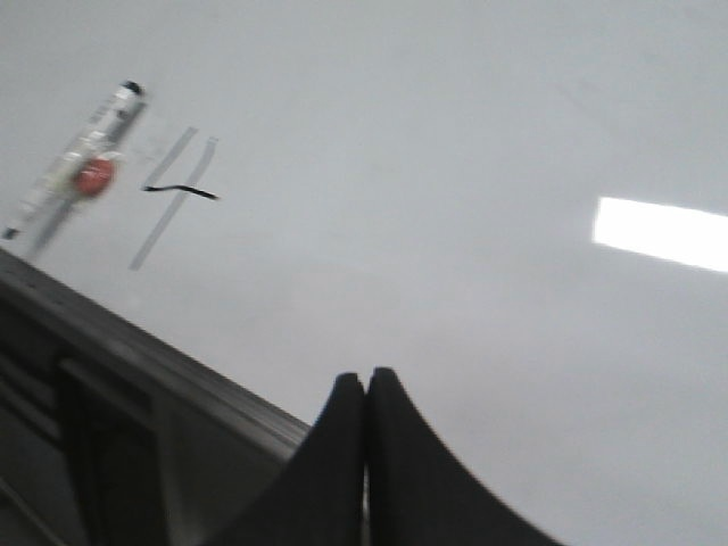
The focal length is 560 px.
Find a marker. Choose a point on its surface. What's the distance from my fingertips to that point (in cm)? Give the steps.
Where the fingertips would meet: at (371, 412), depth ≈ 11.7 cm
Marker: at (115, 114), depth ≈ 37.5 cm
Ahead = object depth - fingertip depth = 37.5 - 11.7 = 25.8 cm
Right of the fingertips ≈ -17.0 cm
Down from the fingertips ≈ -13.0 cm
Total distance = √(ahead² + right² + down²) = √(25.8² + (-17.0)² + (-13.0)²) = 33.5 cm
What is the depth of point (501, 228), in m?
0.25
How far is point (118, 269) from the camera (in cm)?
33.6
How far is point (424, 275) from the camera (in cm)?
25.7
